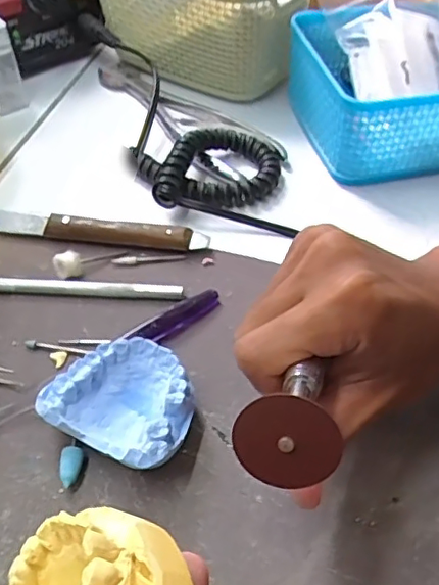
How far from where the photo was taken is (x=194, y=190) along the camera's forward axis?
401mm

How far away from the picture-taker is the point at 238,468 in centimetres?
26.7

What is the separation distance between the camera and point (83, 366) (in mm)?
280

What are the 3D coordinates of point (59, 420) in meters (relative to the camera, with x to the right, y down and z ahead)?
(-0.072, 0.058, 0.264)

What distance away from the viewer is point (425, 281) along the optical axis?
246mm

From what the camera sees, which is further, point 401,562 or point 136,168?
point 136,168

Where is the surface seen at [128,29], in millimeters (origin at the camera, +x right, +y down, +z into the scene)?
(-70, -204, 490)

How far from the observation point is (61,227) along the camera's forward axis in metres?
0.377

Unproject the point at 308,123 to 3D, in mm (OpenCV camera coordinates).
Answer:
(68, -127, 452)

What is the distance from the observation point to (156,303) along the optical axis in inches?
13.51

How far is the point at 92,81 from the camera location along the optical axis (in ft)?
1.688

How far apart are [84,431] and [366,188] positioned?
26.4 centimetres

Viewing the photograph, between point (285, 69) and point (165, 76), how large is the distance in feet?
0.321

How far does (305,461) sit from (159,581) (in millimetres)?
57

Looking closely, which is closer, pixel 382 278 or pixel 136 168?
pixel 382 278

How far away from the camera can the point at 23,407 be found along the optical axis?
294 mm

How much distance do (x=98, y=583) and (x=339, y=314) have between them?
0.120m

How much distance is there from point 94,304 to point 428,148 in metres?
0.254

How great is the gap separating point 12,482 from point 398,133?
319 millimetres

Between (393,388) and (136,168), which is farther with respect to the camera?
(136,168)

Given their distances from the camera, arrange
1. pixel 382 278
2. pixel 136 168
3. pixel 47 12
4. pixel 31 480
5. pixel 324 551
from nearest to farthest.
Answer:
pixel 382 278 < pixel 324 551 < pixel 31 480 < pixel 136 168 < pixel 47 12

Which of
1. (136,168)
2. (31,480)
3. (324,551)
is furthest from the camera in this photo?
(136,168)

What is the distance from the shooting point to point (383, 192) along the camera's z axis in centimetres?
41.7
